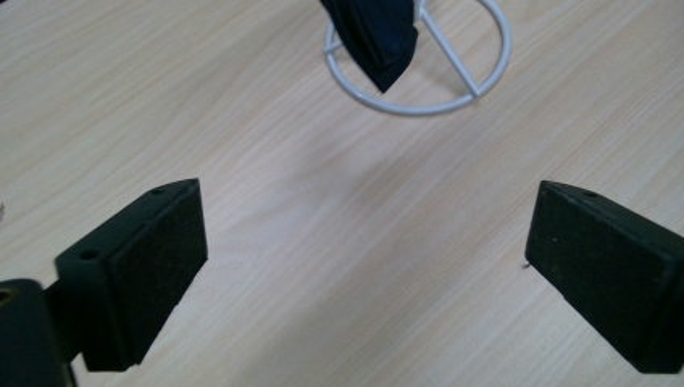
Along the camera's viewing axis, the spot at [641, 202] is 0.208 m out.
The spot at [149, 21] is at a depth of 0.307 m.
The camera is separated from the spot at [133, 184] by 0.249 m.
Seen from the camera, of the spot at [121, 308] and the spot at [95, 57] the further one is the spot at [95, 57].
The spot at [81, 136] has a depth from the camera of 0.269 m.
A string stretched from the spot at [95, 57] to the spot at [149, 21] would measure 0.054 m.
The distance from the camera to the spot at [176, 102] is 0.271 m.
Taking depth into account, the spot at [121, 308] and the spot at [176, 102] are 0.246 m apart.
